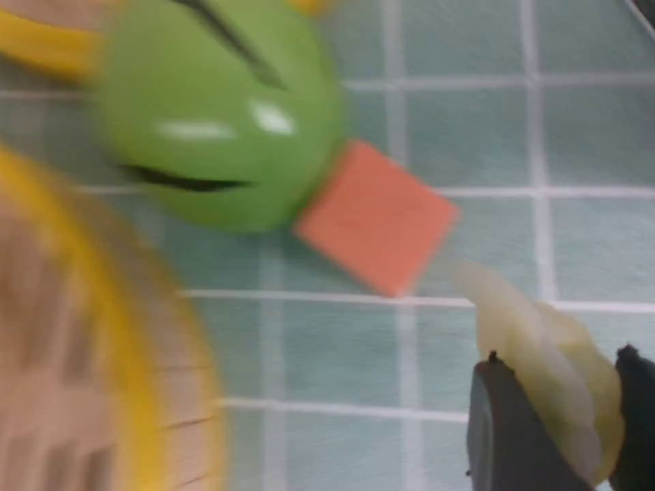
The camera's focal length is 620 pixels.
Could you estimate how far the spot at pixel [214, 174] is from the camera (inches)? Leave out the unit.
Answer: 6.5
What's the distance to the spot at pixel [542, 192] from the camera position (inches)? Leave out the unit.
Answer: 8.1
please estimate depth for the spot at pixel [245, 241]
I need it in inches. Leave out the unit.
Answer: 8.5
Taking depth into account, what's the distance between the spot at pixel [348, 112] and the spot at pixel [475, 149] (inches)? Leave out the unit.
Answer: 1.8
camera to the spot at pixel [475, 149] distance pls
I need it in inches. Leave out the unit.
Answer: 8.2
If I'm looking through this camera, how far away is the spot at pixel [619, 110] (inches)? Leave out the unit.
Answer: 8.1
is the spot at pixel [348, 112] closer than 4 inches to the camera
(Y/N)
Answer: N
